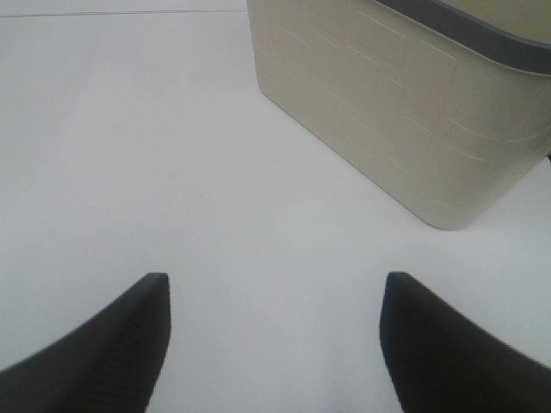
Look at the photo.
For the jaws to reach the beige bin seen at (404, 111), they need to travel 11 cm to the right, 1 cm up and 25 cm forward.
